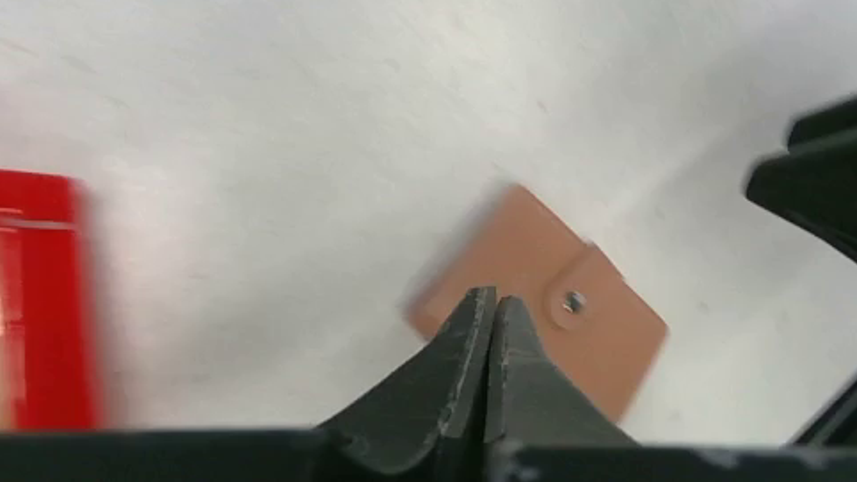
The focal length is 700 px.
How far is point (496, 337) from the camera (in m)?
0.115
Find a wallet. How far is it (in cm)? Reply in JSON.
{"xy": [600, 329], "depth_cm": 30.5}
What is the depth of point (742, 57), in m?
0.377
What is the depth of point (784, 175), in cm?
20.2
